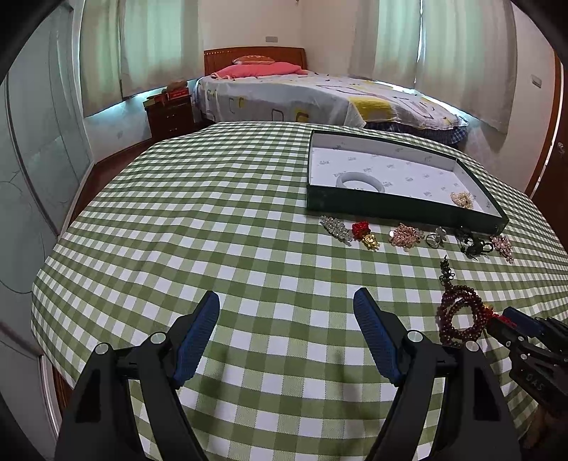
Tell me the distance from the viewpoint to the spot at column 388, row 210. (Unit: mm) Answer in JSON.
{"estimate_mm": 237}

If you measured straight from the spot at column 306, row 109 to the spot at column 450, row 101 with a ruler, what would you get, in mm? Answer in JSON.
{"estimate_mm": 1402}

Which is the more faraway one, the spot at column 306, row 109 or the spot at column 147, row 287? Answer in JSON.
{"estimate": "spot at column 306, row 109"}

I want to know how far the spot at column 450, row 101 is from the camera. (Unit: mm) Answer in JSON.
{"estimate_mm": 1099}

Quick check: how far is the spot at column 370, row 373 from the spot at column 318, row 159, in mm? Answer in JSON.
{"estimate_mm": 327}

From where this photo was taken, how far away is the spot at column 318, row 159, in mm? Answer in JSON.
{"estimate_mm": 356}

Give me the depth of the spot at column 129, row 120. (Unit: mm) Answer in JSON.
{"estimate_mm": 1600}

